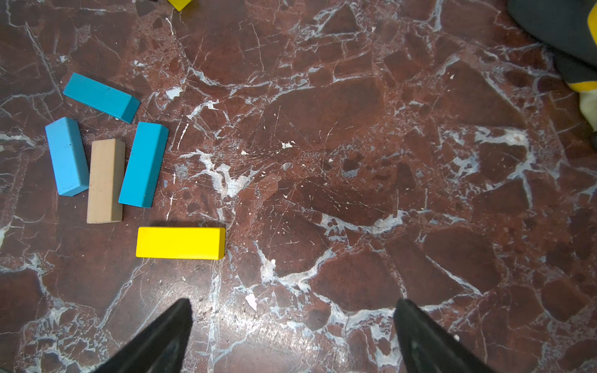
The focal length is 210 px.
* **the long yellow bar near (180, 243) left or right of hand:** Left
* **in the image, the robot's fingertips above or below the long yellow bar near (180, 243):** Below
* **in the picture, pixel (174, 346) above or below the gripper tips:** Below
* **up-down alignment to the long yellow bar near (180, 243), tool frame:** Down by 6.0 centimeters
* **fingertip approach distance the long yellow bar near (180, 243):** 10.8 centimeters
